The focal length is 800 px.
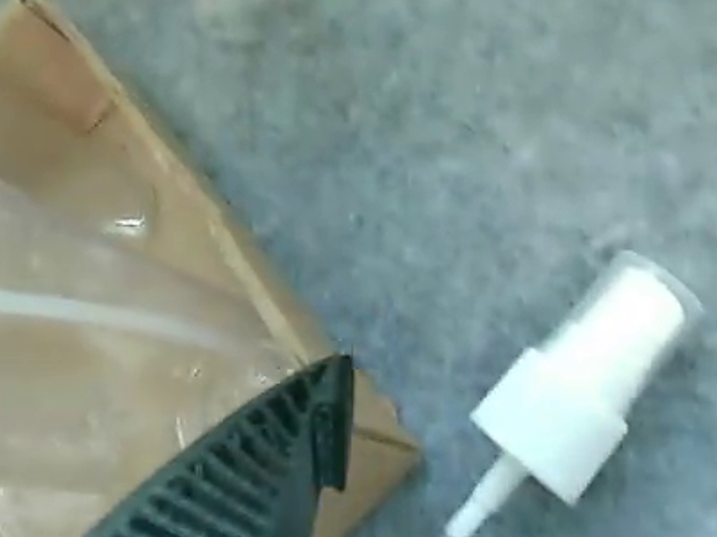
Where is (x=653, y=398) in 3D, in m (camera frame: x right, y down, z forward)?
(0.054, 0.024, 0.145)

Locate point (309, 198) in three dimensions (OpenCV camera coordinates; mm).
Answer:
(-12, -17, 201)

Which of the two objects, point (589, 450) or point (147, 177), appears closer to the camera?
point (589, 450)

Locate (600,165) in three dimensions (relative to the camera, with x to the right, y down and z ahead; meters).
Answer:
(0.051, -0.022, 0.165)

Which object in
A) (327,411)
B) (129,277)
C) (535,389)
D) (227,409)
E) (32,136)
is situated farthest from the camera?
(32,136)

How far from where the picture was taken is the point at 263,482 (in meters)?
0.10

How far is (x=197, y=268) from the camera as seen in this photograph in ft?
0.68

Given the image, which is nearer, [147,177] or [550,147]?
[550,147]

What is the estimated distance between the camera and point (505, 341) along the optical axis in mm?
162

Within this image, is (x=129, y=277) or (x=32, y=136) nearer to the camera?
(x=129, y=277)

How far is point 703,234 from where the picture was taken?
150mm

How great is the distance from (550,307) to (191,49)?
0.465 feet

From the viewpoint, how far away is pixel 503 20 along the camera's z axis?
19.0 cm

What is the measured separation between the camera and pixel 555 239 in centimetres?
16.4

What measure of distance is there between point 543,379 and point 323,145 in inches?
3.71

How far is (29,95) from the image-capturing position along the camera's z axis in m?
0.23

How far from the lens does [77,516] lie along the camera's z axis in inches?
7.80

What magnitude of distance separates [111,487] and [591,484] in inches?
4.38

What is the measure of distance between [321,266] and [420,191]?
30 mm

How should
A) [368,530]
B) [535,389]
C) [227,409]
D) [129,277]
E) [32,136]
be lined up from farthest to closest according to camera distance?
[32,136] → [129,277] → [227,409] → [368,530] → [535,389]

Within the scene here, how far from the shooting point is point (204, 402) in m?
0.19

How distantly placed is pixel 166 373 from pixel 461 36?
0.11m

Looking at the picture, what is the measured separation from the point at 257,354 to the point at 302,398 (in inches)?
2.77
